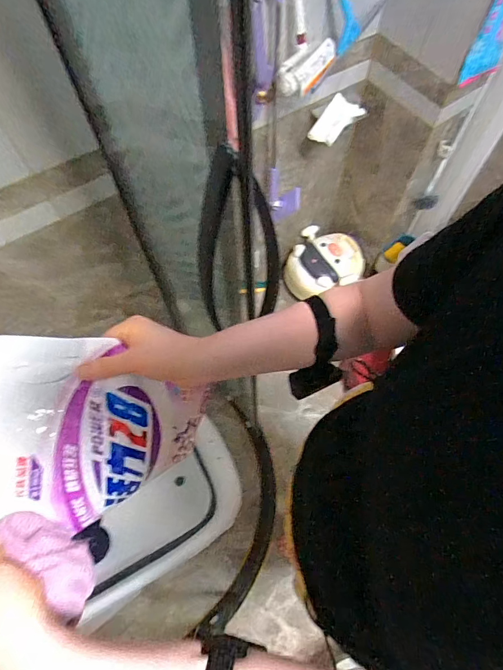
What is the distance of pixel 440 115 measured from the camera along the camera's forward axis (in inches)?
41.99

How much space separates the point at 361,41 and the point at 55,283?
41.45 inches

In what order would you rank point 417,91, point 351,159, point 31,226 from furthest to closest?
point 351,159 > point 417,91 > point 31,226

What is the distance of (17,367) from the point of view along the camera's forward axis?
35.9 cm

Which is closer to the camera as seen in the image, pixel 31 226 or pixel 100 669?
pixel 100 669

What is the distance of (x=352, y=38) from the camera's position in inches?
36.77

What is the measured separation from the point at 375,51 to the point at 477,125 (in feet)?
1.27

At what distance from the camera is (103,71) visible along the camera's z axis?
0.56 metres

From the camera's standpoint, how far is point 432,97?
1.03 m

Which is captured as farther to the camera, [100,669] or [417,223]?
[417,223]

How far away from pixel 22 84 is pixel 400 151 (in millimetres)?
1098

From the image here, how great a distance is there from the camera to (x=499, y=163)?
43.06 inches

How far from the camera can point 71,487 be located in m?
0.39

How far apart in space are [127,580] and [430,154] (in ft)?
5.36

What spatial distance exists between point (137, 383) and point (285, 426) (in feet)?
3.75

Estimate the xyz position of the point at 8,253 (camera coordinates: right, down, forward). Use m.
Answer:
(-0.564, -0.187, 0.942)

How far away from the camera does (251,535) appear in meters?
1.30

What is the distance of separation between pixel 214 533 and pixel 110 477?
3.348ft

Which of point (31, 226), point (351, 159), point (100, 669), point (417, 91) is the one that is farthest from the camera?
point (351, 159)

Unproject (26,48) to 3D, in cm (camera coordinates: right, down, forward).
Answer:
(-36.5, -47.1, 67.3)

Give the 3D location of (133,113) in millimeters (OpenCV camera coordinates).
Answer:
(-177, -340, 609)

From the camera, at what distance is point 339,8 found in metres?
0.94
